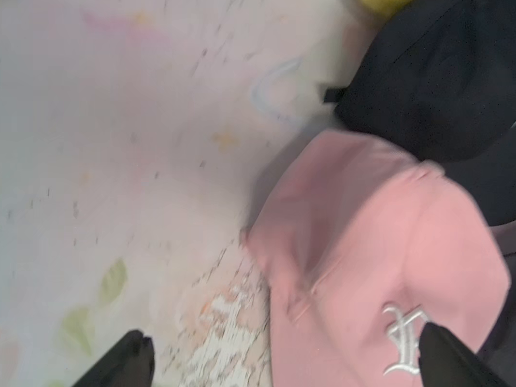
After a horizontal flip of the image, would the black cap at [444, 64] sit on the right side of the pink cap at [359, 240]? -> no
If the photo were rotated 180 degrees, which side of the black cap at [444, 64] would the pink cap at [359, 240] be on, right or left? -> right
